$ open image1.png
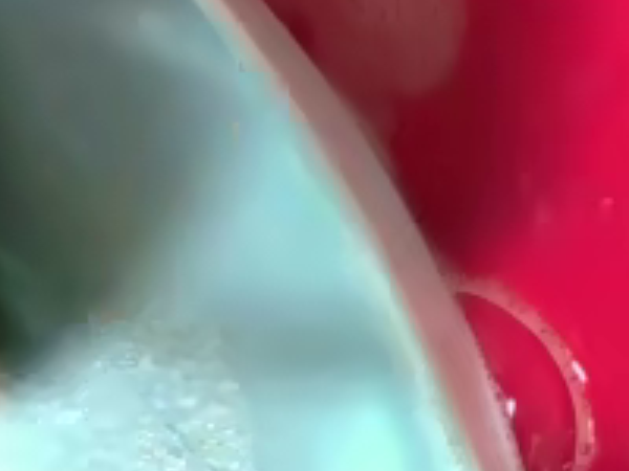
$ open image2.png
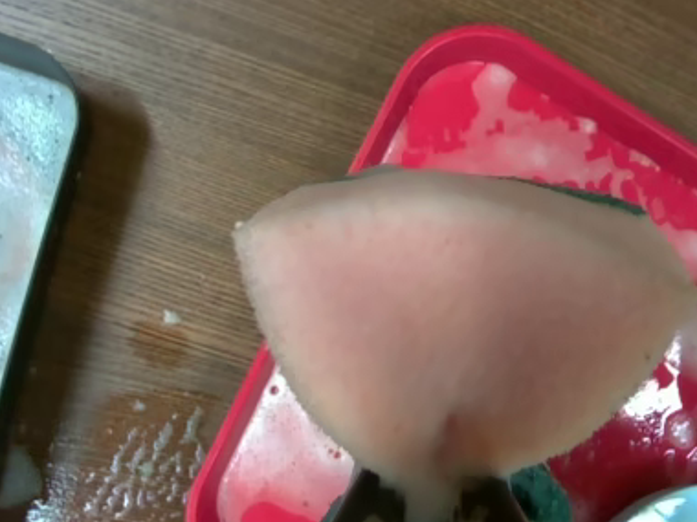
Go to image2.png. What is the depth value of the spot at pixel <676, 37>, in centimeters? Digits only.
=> 29.5
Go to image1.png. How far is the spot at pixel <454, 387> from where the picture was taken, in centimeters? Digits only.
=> 9.8
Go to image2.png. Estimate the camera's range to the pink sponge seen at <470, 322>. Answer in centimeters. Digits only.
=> 8.3
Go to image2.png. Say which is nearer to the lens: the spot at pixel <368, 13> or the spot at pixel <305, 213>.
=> spot at pixel <305, 213>
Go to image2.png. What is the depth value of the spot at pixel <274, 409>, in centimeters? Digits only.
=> 29.5
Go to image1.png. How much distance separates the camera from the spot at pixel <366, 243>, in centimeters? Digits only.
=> 10.0
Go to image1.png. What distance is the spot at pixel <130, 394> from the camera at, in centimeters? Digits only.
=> 12.1
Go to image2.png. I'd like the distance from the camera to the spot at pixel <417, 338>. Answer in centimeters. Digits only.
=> 8.4
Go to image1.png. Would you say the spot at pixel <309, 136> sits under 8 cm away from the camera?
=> No.
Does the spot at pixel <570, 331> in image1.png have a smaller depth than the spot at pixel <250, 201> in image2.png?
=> Yes.
